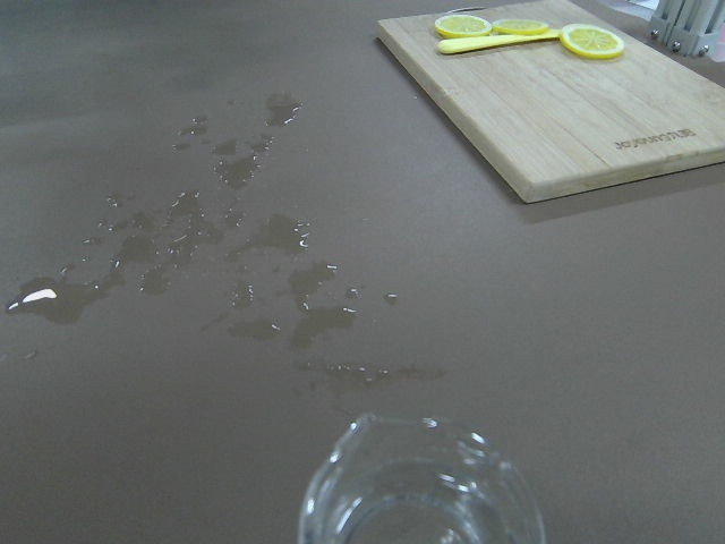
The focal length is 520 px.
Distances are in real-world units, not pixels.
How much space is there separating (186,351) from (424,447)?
133 mm

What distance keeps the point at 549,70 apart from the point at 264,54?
28.9cm

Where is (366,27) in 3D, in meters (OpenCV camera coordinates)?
(0.003, -0.283, 0.610)

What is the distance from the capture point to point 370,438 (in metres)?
0.234

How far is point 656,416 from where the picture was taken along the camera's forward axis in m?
0.248

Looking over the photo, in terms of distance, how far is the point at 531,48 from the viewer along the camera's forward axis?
0.517 meters

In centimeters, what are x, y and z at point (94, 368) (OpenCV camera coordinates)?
(-13.8, 5.0, 26.8)

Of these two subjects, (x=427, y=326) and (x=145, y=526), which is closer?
(x=145, y=526)

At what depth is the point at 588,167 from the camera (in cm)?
36.7

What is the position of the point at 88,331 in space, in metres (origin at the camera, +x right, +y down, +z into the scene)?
(-0.150, 0.033, 0.285)

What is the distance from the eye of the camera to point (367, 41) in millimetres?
579

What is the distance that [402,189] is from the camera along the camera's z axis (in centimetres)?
37.9

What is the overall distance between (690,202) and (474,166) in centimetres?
15.2

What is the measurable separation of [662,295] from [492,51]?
0.314 meters

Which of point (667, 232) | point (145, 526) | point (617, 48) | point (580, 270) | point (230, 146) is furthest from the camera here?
point (617, 48)

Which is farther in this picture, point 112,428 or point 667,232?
point 667,232

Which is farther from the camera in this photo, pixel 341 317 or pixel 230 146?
pixel 230 146

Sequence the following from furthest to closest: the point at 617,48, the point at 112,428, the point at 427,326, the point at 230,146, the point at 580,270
1. the point at 617,48
2. the point at 230,146
3. the point at 580,270
4. the point at 427,326
5. the point at 112,428

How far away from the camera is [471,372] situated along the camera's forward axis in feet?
0.872

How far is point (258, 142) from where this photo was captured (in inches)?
16.83

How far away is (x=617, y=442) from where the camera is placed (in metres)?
0.238

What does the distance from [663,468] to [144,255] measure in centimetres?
30.3

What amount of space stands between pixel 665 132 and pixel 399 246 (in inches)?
9.31
